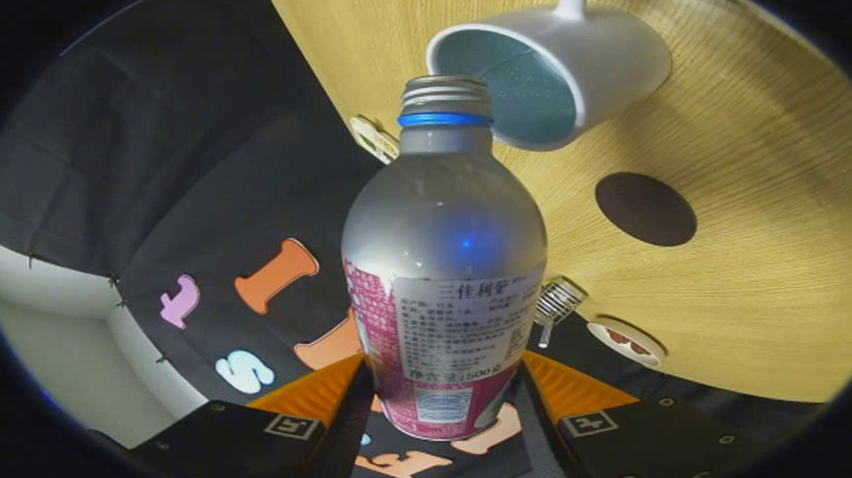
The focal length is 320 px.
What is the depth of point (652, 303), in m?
0.274
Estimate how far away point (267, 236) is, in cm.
60.4
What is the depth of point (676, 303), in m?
0.237
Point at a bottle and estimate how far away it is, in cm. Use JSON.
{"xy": [443, 242], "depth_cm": 7.7}
